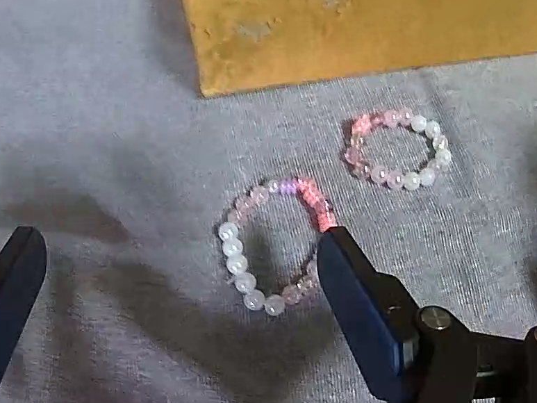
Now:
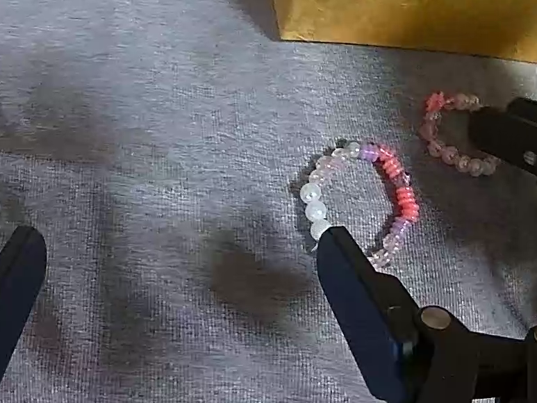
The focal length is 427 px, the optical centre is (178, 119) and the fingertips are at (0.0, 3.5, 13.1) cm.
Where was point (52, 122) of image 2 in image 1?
[16, 197]
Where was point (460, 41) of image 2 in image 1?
[389, 58]
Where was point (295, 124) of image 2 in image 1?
[219, 171]
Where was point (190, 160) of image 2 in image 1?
[127, 216]
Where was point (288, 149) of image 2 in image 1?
[212, 194]
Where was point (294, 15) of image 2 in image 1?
[206, 73]
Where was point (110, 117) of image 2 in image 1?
[61, 187]
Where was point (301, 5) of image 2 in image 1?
[208, 63]
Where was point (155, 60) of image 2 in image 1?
[99, 135]
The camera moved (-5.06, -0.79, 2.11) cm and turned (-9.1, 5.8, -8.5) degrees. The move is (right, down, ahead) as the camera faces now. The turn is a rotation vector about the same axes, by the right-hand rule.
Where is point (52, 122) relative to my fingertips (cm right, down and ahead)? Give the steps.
In image 1: (16, 197)
Lens distortion: too large to triangulate
Estimated depth: about 17.2 cm
Right of the camera = (x - centre x) * depth / focal length = (52 - 178) * 17.2 / 427 = -5.1 cm
Down from the camera = (y - centre y) * depth / focal length = (122 - 119) * 17.2 / 427 = 0.1 cm
Offset = (right, down, depth) - fingertips = (-5.1, 0.1, 17.2) - (0.0, 3.5, 13.1) = (-5.1, -3.4, 4.1) cm
Between the fingers? no
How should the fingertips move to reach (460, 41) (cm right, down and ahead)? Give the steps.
In image 1: (389, 58)
Lens distortion: too large to triangulate
Estimated depth: about 17.9 cm
Right of the camera: about 14.2 cm
Down from the camera: about -4.0 cm
Offset = (right, down, depth) - fingertips = (14.2, -4.0, 17.9) - (0.0, 3.5, 13.1) = (14.2, -7.5, 4.8) cm
Between the fingers? no
